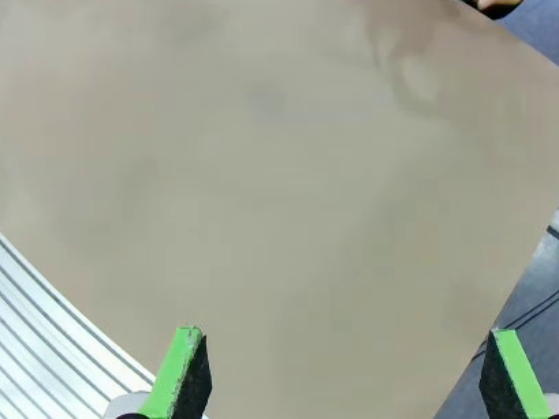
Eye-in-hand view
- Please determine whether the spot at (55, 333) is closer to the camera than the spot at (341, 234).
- No
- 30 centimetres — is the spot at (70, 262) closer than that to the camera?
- No
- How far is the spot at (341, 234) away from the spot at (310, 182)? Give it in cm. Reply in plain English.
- It comes to 6.6 centimetres.
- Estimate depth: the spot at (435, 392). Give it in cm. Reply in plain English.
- Roughly 48.4 centimetres.
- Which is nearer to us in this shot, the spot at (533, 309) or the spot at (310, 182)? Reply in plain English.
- It looks like the spot at (310, 182) is nearer.
